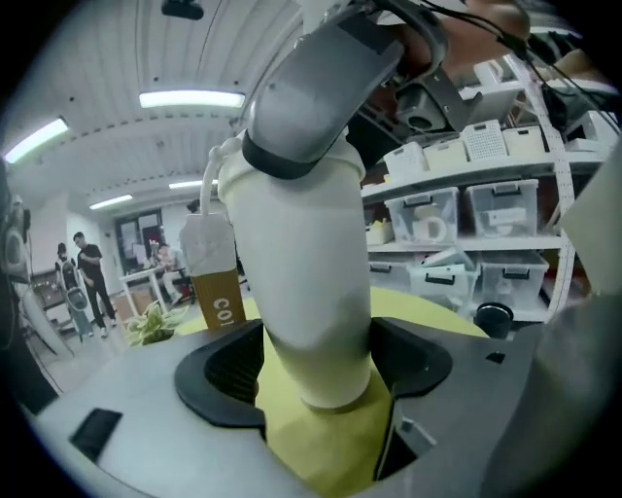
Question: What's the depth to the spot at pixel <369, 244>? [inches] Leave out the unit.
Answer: 43.9

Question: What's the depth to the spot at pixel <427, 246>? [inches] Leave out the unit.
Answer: 30.5

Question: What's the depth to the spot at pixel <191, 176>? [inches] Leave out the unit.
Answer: 114.5

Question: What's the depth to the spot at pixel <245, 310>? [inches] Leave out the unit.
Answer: 11.1

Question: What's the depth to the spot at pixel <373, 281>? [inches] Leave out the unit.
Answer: 46.1

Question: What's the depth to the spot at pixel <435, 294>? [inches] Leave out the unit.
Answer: 27.7

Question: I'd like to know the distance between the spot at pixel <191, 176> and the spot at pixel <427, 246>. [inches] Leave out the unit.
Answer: 188.6

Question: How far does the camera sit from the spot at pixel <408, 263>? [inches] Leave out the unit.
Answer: 35.8

